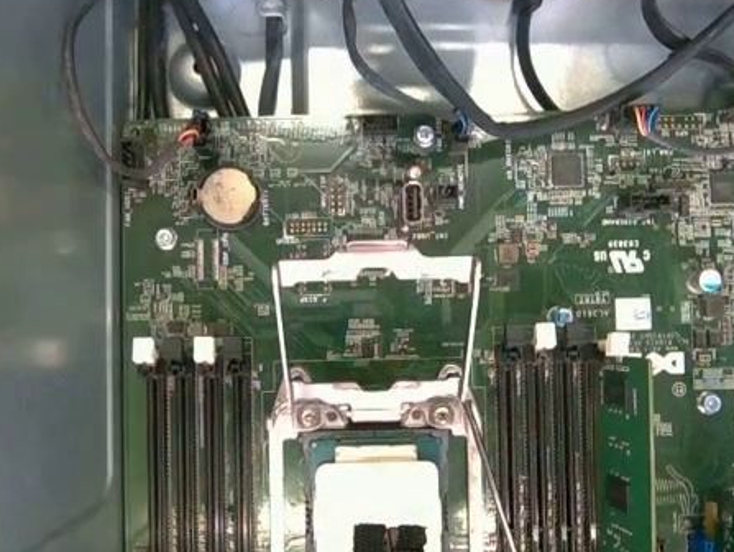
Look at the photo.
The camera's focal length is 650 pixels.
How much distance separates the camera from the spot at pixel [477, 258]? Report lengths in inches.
Looks like 9in.
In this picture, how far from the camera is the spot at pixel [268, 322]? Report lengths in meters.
0.23m.
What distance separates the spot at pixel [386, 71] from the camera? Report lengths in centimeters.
Roughly 26cm from the viewpoint.
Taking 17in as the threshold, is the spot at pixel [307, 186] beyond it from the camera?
No.
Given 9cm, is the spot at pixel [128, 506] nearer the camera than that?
No.
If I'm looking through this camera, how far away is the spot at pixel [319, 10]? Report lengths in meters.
Somewhere near 0.26m.
